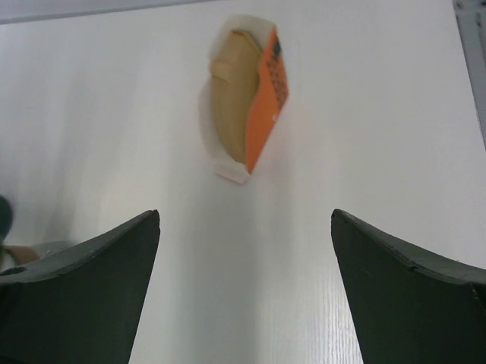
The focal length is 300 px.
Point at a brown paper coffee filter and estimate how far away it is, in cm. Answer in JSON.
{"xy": [235, 66], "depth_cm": 32.1}
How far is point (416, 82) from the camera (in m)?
0.40
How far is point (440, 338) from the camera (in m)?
0.07
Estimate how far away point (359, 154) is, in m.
0.38
